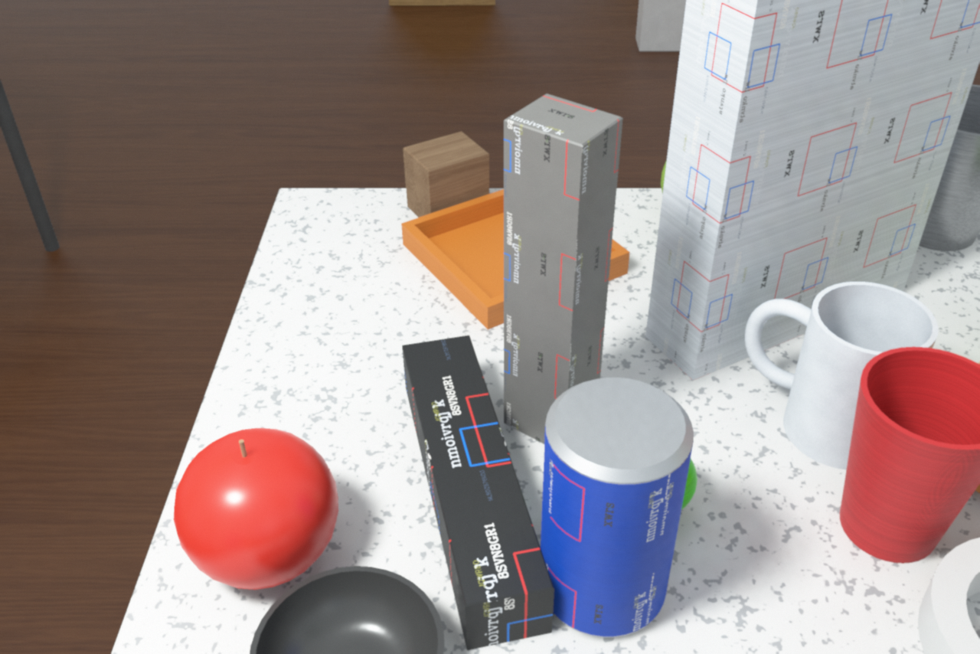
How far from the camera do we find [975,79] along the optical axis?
8.367 feet

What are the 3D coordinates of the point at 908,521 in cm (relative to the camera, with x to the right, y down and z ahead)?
(21.3, 9.9, 48.2)

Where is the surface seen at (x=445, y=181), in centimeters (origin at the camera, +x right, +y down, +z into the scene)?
(-3.5, -11.4, 74.3)

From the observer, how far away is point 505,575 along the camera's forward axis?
1.506 ft

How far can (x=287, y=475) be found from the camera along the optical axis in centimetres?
46.7

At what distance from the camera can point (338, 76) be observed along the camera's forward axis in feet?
8.535

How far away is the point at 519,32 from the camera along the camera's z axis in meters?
2.830

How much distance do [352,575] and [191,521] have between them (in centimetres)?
8.3

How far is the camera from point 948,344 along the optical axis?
2.132 ft

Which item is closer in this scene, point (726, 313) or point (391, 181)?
point (726, 313)

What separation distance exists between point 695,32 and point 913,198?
0.221m

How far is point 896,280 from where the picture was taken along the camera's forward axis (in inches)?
26.78

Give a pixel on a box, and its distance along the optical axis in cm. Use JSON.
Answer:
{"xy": [476, 497], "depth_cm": 49.8}

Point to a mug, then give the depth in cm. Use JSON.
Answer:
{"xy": [835, 359], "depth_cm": 52.2}

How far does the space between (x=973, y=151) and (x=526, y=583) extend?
462mm

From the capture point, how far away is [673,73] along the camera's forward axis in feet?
8.510

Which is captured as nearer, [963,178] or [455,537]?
[455,537]

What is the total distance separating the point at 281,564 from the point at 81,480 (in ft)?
3.718
